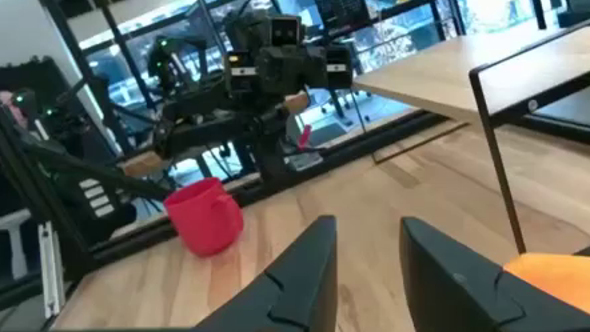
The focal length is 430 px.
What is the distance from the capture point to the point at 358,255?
0.484m

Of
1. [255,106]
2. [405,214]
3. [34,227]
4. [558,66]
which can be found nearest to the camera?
[558,66]

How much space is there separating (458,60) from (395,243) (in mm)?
234

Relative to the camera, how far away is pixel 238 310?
0.207ft

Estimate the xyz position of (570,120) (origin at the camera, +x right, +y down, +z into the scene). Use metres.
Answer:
(0.366, -0.060, 0.540)

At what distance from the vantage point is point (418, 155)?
684 millimetres

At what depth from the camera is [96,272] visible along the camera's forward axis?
0.759 metres

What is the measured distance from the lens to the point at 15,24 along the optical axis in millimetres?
3718

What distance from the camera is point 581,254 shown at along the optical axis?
33.9 cm

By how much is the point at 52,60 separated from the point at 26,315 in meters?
3.476

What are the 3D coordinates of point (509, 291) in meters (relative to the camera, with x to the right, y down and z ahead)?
(0.034, 0.020, 0.067)

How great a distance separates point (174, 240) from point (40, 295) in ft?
0.715

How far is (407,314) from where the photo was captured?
0.362 metres

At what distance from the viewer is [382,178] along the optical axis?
66.1 centimetres

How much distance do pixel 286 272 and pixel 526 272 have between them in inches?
11.56

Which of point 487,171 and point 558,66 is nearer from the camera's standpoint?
point 558,66

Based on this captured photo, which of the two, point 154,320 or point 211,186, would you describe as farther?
point 211,186

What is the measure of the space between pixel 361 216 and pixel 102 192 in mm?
478

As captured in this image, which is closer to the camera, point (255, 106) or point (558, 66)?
point (558, 66)

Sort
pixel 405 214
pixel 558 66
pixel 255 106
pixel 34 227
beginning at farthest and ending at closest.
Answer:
1. pixel 34 227
2. pixel 255 106
3. pixel 405 214
4. pixel 558 66

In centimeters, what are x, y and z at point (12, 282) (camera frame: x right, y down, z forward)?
(-47.2, 19.5, 77.7)

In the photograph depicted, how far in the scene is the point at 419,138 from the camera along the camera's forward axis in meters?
0.754

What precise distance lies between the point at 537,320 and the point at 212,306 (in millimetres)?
486
